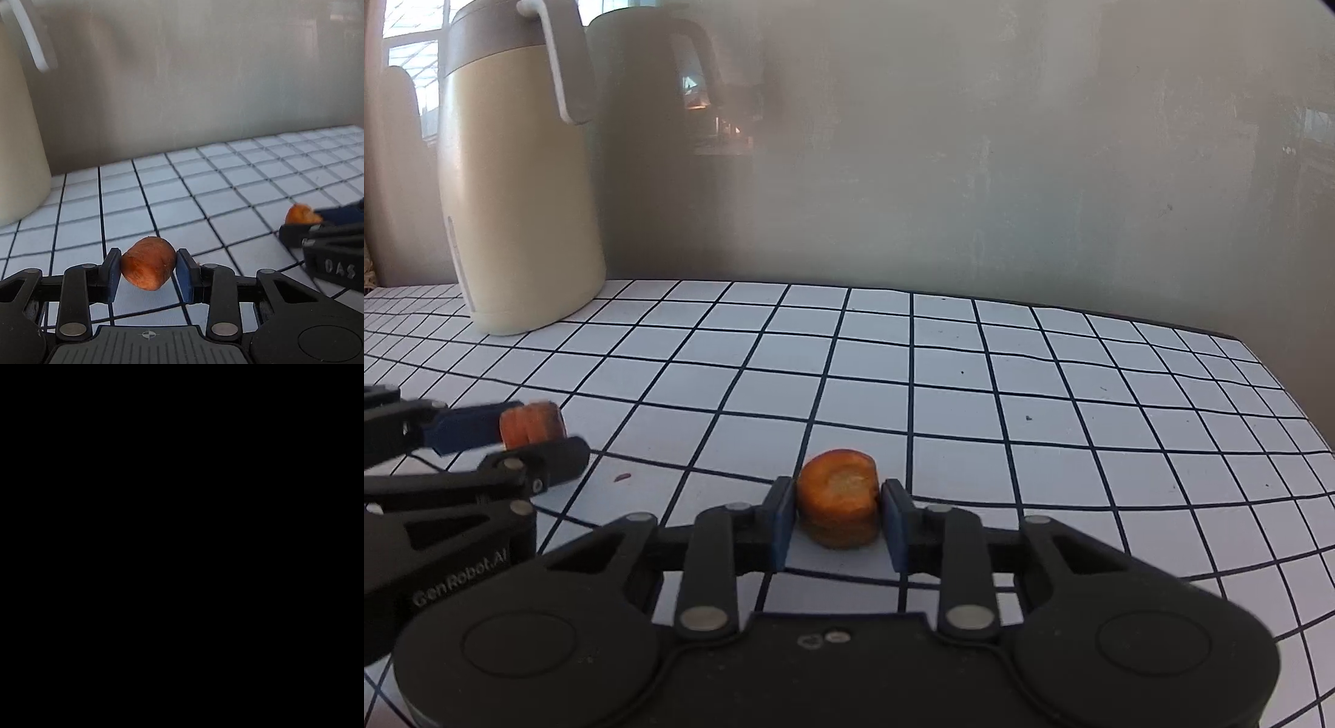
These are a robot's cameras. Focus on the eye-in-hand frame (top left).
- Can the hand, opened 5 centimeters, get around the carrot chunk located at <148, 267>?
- Yes.
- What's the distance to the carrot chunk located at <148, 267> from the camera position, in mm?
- Roughly 131 millimeters from the viewpoint.
